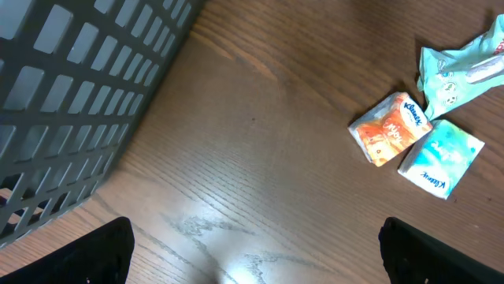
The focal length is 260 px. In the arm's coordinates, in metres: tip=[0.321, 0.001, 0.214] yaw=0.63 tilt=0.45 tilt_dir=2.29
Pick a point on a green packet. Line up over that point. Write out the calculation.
Green packet: at (461, 72)
Spot straight below the gripper: (261, 169)
Error right in the picture ≈ 0.207 m
Error up in the picture ≈ 0.108 m
Picture right, in the arm's axes = (cos(yaw), sin(yaw)) = (cos(0.63), sin(0.63)) = (0.808, 0.589)
Picture up, in the arm's axes = (-sin(yaw), cos(yaw)) = (-0.589, 0.808)
Move = error right · picture right + error up · picture up = 0.207 · (0.808, 0.589) + 0.108 · (-0.589, 0.808) = (0.104, 0.209) m
Goal = tip + move = (0.321, 0.001) + (0.104, 0.209) = (0.425, 0.210) m
Distance to move = √(0.104² + 0.209²) = 0.233 m
Lined up to begin with (within 0.02 m)? 0.233 ≥ 0.02, so no
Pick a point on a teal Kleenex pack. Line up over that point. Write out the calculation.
Teal Kleenex pack: at (439, 158)
Spot straight below the gripper: (261, 169)
Error right in the picture ≈ 0.193 m
Error up in the picture ≈ 0.018 m
Picture right, in the arm's axes = (cos(yaw), sin(yaw)) = (cos(0.63), sin(0.63)) = (0.808, 0.589)
Picture up, in the arm's axes = (-sin(yaw), cos(yaw)) = (-0.589, 0.808)
Move = error right · picture right + error up · picture up = 0.193 · (0.808, 0.589) + 0.018 · (-0.589, 0.808) = (0.145, 0.128) m
Goal = tip + move = (0.321, 0.001) + (0.145, 0.128) = (0.466, 0.129) m
Distance to move = √(0.145² + 0.128²) = 0.193 m
Lined up to begin with (within 0.02 m)? 0.193 ≥ 0.02, so no
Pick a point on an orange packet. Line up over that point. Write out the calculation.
Orange packet: at (394, 125)
Spot straight below the gripper: (261, 169)
Error right in the picture ≈ 0.143 m
Error up in the picture ≈ 0.053 m
Picture right, in the arm's axes = (cos(yaw), sin(yaw)) = (cos(0.63), sin(0.63)) = (0.808, 0.589)
Picture up, in the arm's axes = (-sin(yaw), cos(yaw)) = (-0.589, 0.808)
Move = error right · picture right + error up · picture up = 0.143 · (0.808, 0.589) + 0.053 · (-0.589, 0.808) = (0.084, 0.127) m
Goal = tip + move = (0.321, 0.001) + (0.084, 0.127) = (0.405, 0.128) m
Distance to move = √(0.084² + 0.127²) = 0.152 m
Lined up to begin with (within 0.02 m)? 0.152 ≥ 0.02, so no
